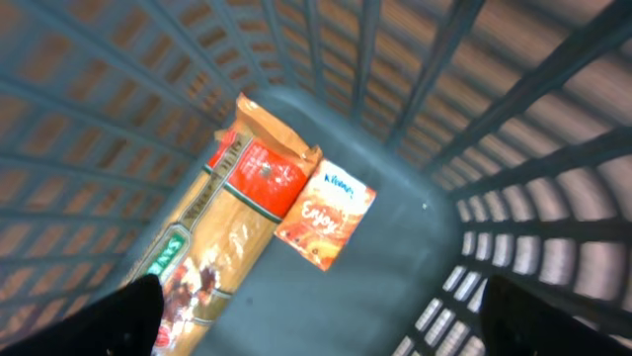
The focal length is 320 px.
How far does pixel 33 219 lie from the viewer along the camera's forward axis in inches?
7.75

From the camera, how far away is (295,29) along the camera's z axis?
20.8cm

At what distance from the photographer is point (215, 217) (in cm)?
27.8

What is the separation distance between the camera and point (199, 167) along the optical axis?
30.0cm

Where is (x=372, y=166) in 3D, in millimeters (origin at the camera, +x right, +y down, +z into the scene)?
(51, -11, 299)

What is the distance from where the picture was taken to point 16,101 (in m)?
0.154

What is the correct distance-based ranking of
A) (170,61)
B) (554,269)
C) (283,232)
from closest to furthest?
(554,269) → (170,61) → (283,232)

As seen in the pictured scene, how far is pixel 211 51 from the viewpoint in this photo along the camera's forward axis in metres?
0.229

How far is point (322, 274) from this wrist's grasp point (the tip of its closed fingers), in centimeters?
20.4

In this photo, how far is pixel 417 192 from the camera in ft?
0.953

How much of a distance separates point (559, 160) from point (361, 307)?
203mm

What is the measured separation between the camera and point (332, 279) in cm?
29.1

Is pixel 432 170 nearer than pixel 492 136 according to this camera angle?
No

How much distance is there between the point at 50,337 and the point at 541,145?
177 millimetres

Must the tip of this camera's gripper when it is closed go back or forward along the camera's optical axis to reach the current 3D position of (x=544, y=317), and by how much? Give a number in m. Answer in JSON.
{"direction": "back", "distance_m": 0.028}

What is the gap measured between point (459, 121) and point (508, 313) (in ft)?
0.385

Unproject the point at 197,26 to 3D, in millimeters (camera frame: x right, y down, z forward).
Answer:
(-76, -98, 204)

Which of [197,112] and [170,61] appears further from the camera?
[197,112]

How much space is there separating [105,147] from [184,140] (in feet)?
0.222

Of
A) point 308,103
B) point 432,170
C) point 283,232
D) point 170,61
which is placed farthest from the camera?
point 308,103

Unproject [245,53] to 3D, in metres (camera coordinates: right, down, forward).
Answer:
(-0.056, -0.097, 0.250)

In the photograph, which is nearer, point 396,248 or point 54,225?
point 54,225

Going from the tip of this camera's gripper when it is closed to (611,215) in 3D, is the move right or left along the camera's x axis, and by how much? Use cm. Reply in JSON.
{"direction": "right", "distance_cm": 10.8}

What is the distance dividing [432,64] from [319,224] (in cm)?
16.2

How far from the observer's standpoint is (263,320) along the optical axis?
29.3 centimetres

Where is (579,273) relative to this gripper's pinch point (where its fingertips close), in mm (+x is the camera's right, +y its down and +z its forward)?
(108, 5, 35)

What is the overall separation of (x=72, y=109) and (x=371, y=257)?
0.798 ft
